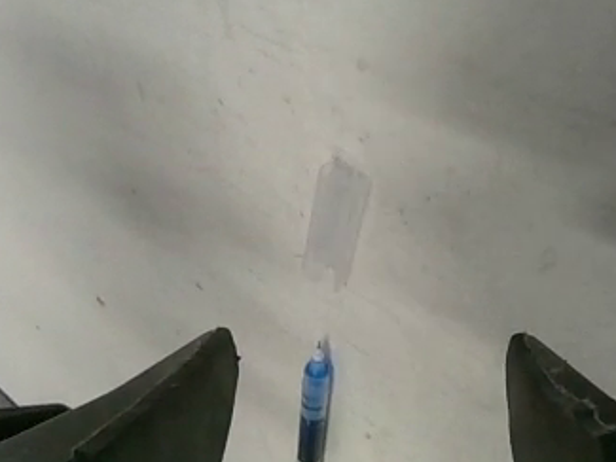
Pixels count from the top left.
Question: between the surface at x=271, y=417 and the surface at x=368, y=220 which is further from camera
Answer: The surface at x=271, y=417

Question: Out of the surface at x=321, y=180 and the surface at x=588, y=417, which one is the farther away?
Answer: The surface at x=321, y=180

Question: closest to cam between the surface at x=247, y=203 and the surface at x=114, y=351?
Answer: The surface at x=247, y=203

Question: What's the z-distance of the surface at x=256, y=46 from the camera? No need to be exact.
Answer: 0.22 m

